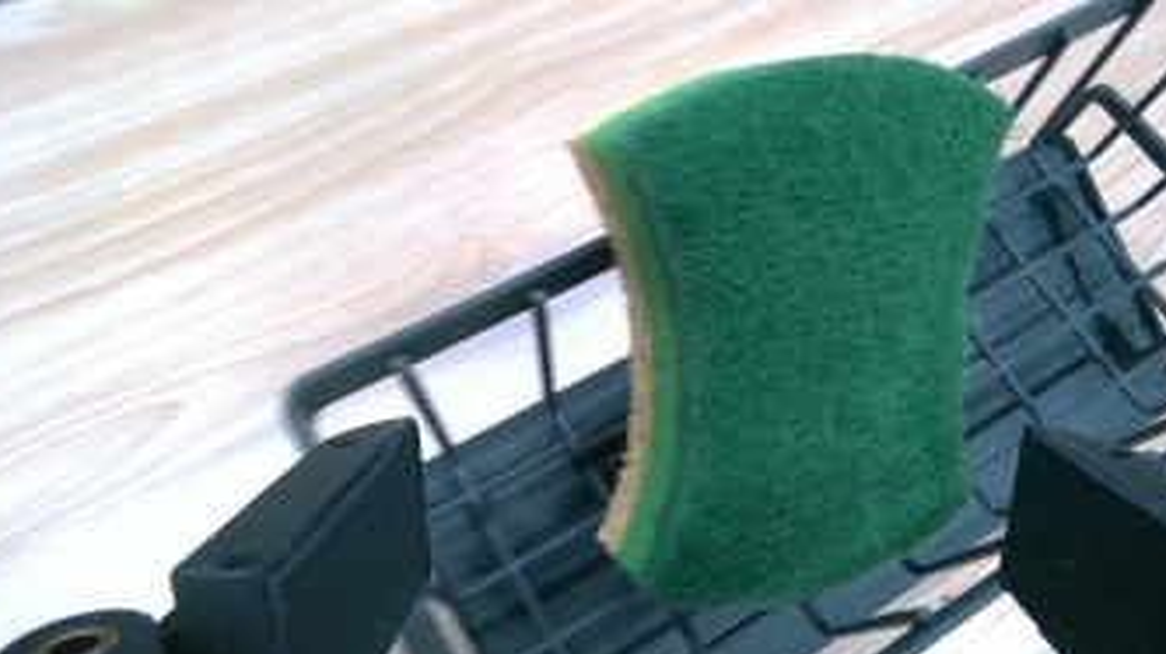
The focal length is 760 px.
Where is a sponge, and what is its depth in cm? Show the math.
Pixel: (800, 323)
Opposite edges: (786, 61), (824, 588)
Apparent size = sqrt((824 - 786)^2 + (588 - 61)^2) = 528 px
Real size: about 9.7 cm
Distance = focal length * real size / apparent size = 760 * 9.7 / 528 = 14.0 cm
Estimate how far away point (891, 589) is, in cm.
21.5
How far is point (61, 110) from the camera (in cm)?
25.8
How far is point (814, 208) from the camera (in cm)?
12.4
